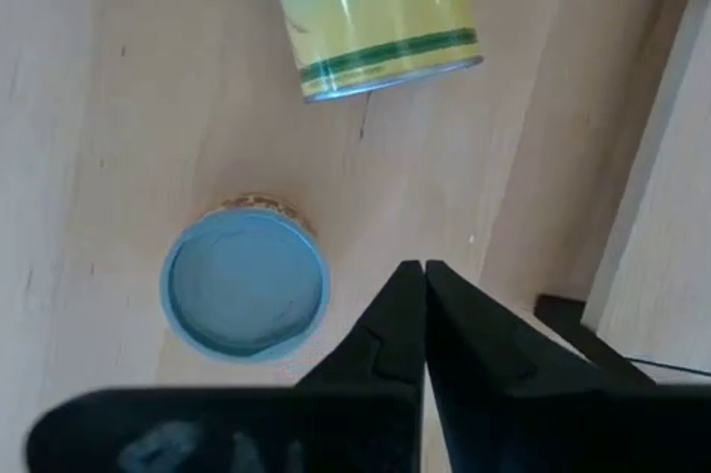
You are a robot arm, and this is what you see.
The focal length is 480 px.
true width of the small blue-lidded can = 2.5 in
